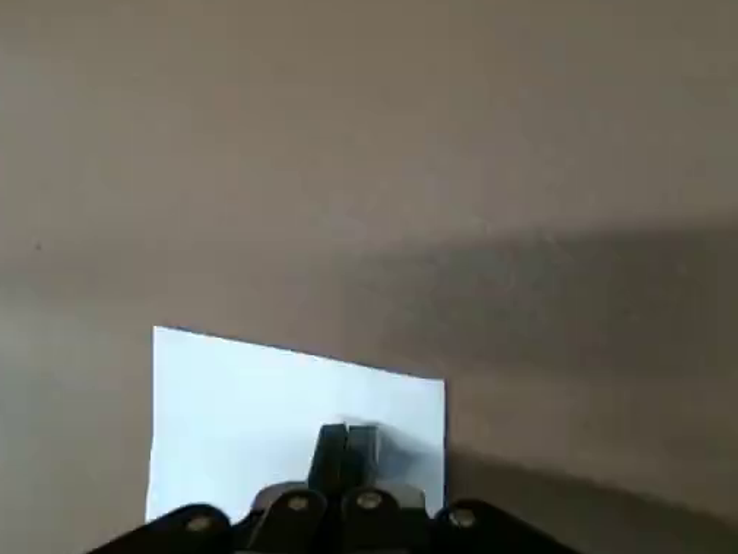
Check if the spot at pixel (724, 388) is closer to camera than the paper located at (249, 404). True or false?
true

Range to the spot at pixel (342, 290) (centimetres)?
17.1cm

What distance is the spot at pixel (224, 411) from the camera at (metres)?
0.205m

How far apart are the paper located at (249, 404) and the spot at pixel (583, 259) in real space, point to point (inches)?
4.9in

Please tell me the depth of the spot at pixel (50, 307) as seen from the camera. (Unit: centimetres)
31.1cm

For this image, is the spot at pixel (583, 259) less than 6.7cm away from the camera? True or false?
false

